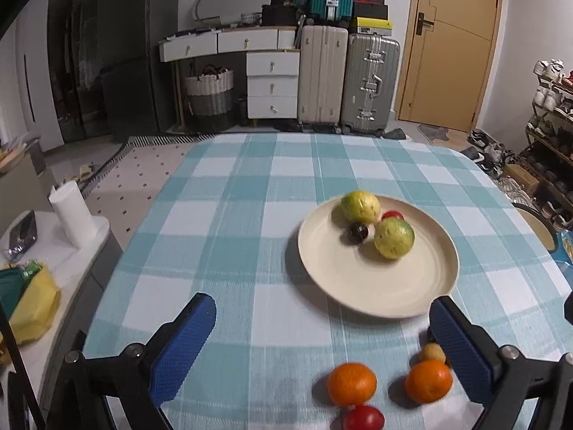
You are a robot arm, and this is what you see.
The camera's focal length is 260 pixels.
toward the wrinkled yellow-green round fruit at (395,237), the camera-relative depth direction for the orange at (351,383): farther
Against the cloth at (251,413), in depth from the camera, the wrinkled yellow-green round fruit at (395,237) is farther.
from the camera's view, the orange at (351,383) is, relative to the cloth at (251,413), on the right.
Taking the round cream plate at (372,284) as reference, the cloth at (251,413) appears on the left side in the photo.
